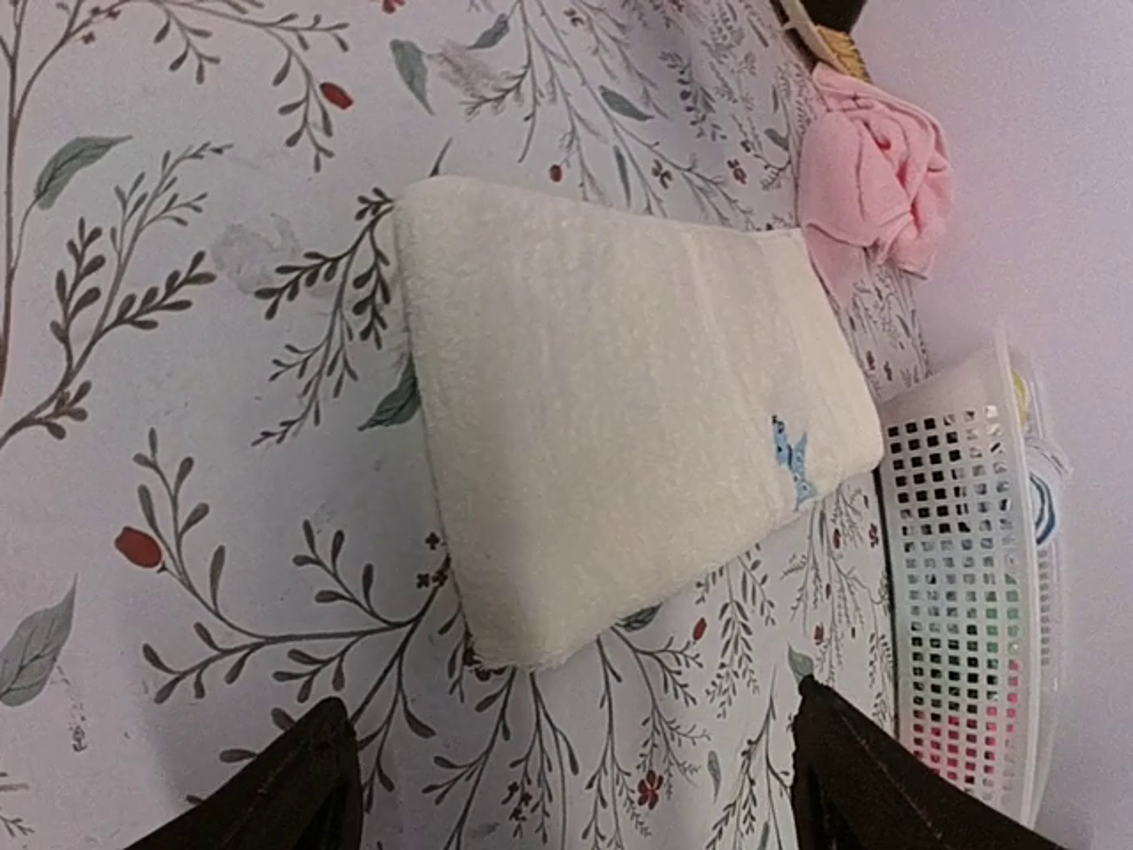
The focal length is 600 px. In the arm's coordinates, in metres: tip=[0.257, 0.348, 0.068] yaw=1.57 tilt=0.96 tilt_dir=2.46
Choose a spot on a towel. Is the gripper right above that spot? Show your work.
Towel: at (643, 385)
Where the gripper would land: (411, 679)
Gap right in the image ≈ 0.072 m
Gap up in the image ≈ 0.086 m
Image right, in the arm's axes = (cos(yaw), sin(yaw)) = (cos(1.57), sin(1.57)) = (0.001, 1.000)
Image up, in the arm's axes = (-sin(yaw), cos(yaw)) = (-1.000, 0.001)
Move = gap right × image right + gap up × image up = 0.072 × (0.001, 1.000) + 0.086 × (-1.000, 0.001) = (-0.086, 0.072) m
Goal = tip + move = (0.257, 0.348) + (-0.086, 0.072) = (0.171, 0.420) m
Length of the move = √((-0.086)² + 0.072²) = 0.112 m
Lined up (within 0.02 m)? 0.112 ≥ 0.02, so no
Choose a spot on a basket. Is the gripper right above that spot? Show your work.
Basket: at (974, 585)
Where the gripper would land: (411, 679)
Gap right in the image ≈ 0.304 m
Gap up in the image ≈ 0.002 m
Image right, in the arm's axes = (cos(yaw), sin(yaw)) = (cos(1.57), sin(1.57)) = (0.001, 1.000)
Image up, in the arm's axes = (-sin(yaw), cos(yaw)) = (-1.000, 0.001)
Move = gap right × image right + gap up × image up = 0.304 × (0.001, 1.000) + 0.002 × (-1.000, 0.001) = (-0.002, 0.304) m
Goal = tip + move = (0.257, 0.348) + (-0.002, 0.304) = (0.255, 0.652) m
Length of the move = √((-0.002)² + 0.304²) = 0.304 m
Lined up (within 0.02 m)? 0.304 ≥ 0.02, so no
